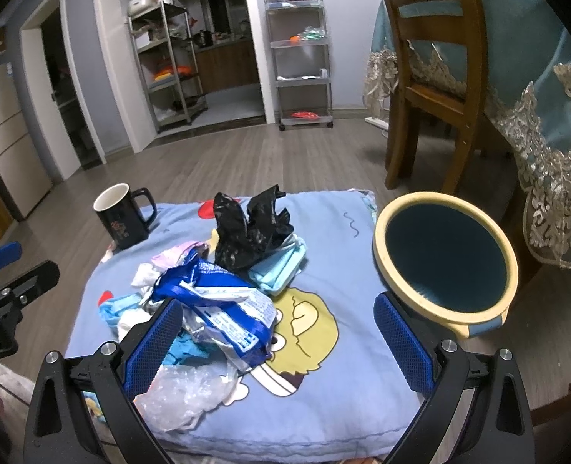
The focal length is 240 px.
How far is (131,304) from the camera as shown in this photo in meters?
0.265

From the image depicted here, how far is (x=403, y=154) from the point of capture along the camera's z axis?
789 mm

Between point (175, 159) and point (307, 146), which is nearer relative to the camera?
point (307, 146)

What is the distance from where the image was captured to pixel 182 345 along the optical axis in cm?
22.0

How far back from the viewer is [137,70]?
1409mm

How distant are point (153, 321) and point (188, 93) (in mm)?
2816

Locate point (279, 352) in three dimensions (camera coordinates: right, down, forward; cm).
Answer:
(-0.6, 13.8, 24.7)

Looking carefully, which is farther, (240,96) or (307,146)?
(240,96)

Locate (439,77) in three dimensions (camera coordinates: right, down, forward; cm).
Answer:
(41.9, -41.4, 43.1)

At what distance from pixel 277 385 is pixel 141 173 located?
1482 millimetres

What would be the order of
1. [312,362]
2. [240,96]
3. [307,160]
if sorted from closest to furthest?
[312,362] → [307,160] → [240,96]

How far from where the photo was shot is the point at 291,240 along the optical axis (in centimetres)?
30.4

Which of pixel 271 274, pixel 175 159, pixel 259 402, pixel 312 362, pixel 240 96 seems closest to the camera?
pixel 259 402

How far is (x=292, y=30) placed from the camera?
1.012 m

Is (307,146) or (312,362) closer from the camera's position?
(312,362)

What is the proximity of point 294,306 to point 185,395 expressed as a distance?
0.580ft

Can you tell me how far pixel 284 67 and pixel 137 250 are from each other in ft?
4.549

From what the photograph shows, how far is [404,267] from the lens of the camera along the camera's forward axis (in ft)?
1.620

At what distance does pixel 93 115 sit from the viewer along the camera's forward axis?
1328 millimetres

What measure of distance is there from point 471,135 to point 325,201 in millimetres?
372

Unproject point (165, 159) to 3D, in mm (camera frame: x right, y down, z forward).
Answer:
(-773, -473, 1341)

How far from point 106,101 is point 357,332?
2171 millimetres

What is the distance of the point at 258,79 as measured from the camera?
9.160ft
